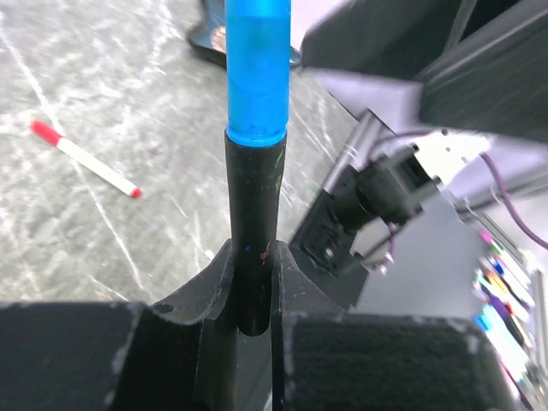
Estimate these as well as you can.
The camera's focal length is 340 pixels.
<question>Of the point at (185, 120) and the thick black pen seen at (254, 205), which sits deeper in the scene?</question>
<answer>The point at (185, 120) is further.</answer>
<question>Along the viewing direction, how far away is the point at (153, 124)?</question>
<answer>It's about 41.5 centimeters away.</answer>
<question>Which is closer to the camera if you compare the blue cap seen at (257, 69) and the point at (482, 18)?</question>
<answer>I'd say the blue cap seen at (257, 69).</answer>
<question>So how far away from us is the point at (449, 158) in this picture?</question>
<answer>It's about 38.7 centimeters away.</answer>
<question>i need the depth for the point at (248, 324)</question>
<answer>Maybe 12.0 centimeters.</answer>
<question>Tell me how far into the scene the point at (83, 111) sits, measured from the camera.</question>
<answer>That's 37.5 centimeters.</answer>
<question>How far away does the point at (469, 61) sit from the point where this was shot?</question>
<answer>It's about 7.3 centimeters away.</answer>
